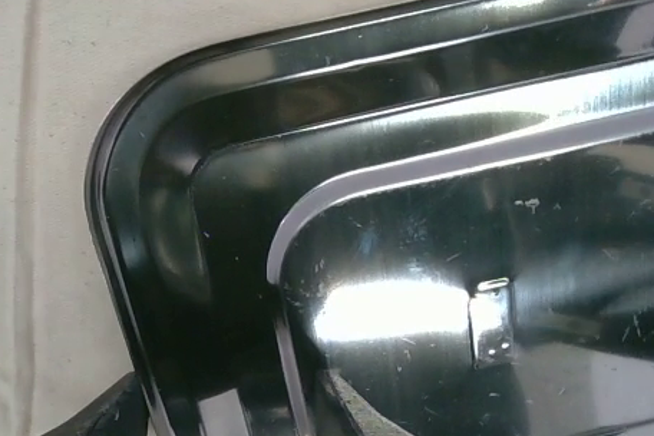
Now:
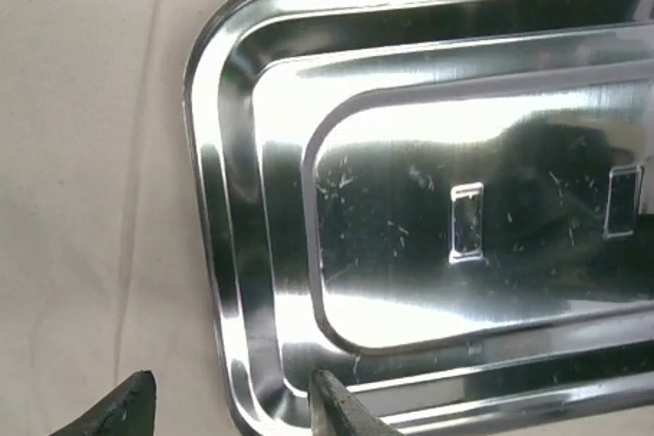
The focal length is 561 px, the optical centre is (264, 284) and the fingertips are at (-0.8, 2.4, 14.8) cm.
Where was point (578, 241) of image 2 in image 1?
[646, 329]
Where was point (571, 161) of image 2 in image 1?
[627, 231]
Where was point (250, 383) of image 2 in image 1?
out of view
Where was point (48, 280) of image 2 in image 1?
out of view
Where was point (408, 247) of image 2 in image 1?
[415, 359]
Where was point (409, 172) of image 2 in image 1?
[409, 270]
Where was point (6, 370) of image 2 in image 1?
out of view
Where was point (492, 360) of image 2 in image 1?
out of view
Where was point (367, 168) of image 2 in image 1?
[352, 270]
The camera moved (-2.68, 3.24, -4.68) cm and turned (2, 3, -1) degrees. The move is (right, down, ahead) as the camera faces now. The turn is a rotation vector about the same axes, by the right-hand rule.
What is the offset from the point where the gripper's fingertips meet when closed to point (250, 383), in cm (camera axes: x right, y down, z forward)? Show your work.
In image 1: out of view, so can't triangulate
Estimated depth: about 20.7 cm
Right of the camera = (x - centre x) * depth / focal length = (250 - 264) * 20.7 / 561 = -0.5 cm
Down from the camera = (y - centre y) * depth / focal length = (383 - 284) * 20.7 / 561 = 3.7 cm
Offset = (right, down, depth) - fingertips = (-0.5, 3.7, 20.7) - (-0.8, 2.4, 14.8) = (0.3, 1.3, 5.9) cm
If I closed now, would that point be between the fingertips? no
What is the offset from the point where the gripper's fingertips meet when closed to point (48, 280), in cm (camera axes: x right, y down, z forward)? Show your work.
In image 1: out of view, so can't triangulate
Estimated depth: about 18.8 cm
Right of the camera = (x - centre x) * depth / focal length = (48 - 264) * 18.8 / 561 = -7.2 cm
Down from the camera = (y - centre y) * depth / focal length = (280 - 284) * 18.8 / 561 = -0.1 cm
Offset = (right, down, depth) - fingertips = (-7.2, -0.1, 18.8) - (-0.8, 2.4, 14.8) = (-6.4, -2.5, 4.0) cm
If I closed now, would that point be between the fingertips? no
